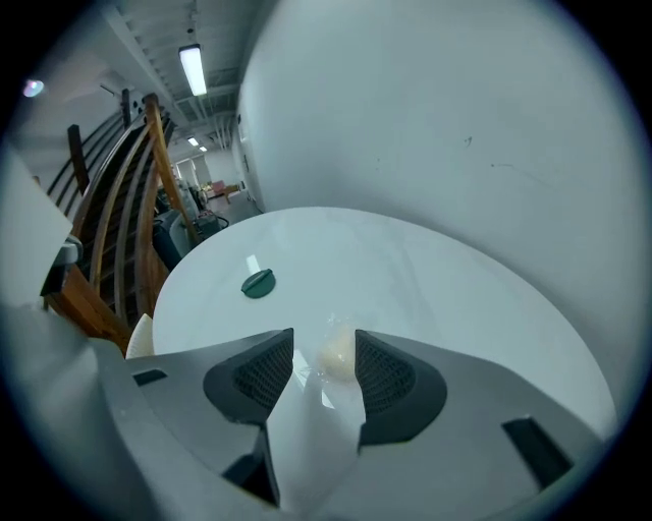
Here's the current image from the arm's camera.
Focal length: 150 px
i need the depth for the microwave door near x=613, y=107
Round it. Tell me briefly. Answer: The camera can't see the microwave door from here.
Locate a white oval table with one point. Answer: x=439, y=275
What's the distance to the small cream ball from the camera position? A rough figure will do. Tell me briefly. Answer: About 143 mm from the camera.
